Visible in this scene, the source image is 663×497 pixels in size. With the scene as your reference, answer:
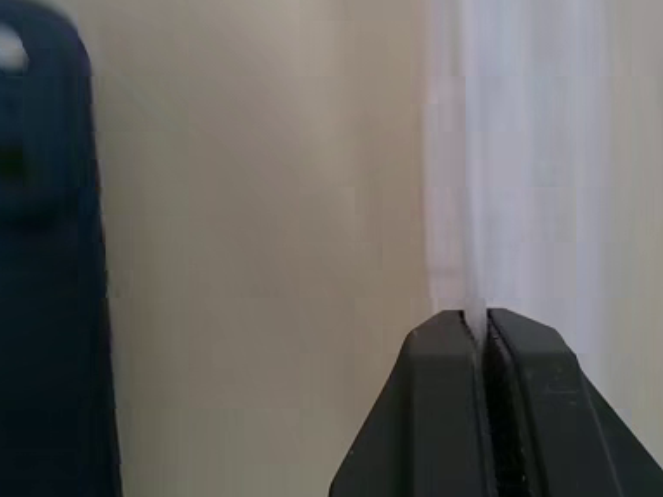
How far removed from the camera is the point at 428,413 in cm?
6.6

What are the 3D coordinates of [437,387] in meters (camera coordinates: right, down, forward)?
(0.011, 0.014, 0.069)

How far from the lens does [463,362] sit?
0.238 feet

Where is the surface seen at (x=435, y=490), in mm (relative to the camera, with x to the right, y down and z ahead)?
(9, 21, 58)

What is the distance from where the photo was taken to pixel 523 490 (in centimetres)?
6.0

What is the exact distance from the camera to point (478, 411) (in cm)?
6.6

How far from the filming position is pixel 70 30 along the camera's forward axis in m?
0.13

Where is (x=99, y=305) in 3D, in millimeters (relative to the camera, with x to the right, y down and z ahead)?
(-39, 10, 122)

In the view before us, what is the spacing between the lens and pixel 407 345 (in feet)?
0.26

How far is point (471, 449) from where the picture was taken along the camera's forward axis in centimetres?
6.2

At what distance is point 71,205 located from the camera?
0.12 metres

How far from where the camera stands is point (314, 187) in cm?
15.0
